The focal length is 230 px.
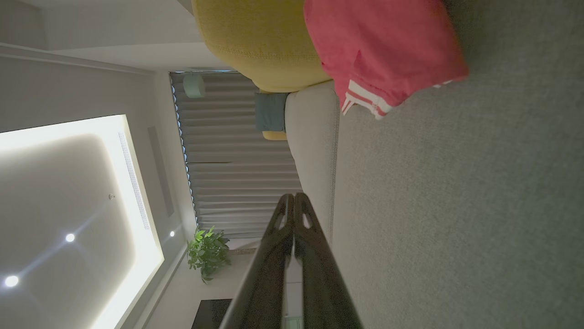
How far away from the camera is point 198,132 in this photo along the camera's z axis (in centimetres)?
374.2

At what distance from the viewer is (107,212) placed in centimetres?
249.8

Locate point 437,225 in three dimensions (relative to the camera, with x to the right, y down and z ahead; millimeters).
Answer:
(103, 31, 158)

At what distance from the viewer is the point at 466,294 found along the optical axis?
13.7cm

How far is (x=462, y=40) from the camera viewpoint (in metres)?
0.129

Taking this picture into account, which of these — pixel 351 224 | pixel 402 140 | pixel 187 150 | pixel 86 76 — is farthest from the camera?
pixel 187 150

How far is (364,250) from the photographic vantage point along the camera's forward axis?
0.922ft

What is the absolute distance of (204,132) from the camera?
3.745 m

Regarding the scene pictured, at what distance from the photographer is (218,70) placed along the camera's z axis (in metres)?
3.291

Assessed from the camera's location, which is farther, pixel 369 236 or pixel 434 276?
pixel 369 236

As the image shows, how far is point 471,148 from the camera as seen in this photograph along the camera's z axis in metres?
0.130

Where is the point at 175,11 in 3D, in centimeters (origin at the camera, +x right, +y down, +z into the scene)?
(-81.8, -120.3, 153.3)

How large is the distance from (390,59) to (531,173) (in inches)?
3.74

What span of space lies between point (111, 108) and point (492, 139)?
3.443 metres

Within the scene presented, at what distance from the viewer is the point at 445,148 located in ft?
0.484

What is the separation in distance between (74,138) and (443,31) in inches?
116.30

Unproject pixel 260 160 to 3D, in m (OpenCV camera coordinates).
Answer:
(-0.555, -0.386, 3.942)

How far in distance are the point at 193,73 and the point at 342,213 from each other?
342.8 cm

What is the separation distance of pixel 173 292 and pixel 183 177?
1847 millimetres

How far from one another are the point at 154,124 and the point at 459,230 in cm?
414.7

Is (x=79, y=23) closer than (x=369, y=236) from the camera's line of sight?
No

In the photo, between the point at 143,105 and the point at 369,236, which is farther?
the point at 143,105

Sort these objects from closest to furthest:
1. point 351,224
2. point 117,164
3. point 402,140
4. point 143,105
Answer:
point 402,140
point 351,224
point 117,164
point 143,105
